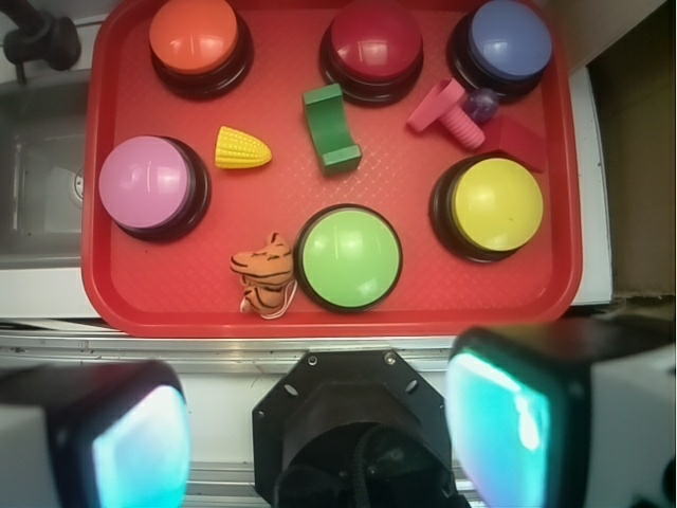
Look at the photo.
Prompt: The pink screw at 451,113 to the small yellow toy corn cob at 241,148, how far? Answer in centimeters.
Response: 16.4 cm

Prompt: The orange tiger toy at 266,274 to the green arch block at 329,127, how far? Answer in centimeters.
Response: 12.9 cm

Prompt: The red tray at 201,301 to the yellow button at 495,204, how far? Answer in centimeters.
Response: 24.4 cm

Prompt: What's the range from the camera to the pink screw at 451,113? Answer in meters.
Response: 0.266 m

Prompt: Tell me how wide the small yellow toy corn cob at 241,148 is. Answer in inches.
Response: 1.1 in

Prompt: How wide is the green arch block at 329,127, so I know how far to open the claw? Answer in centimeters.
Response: 3.1 cm

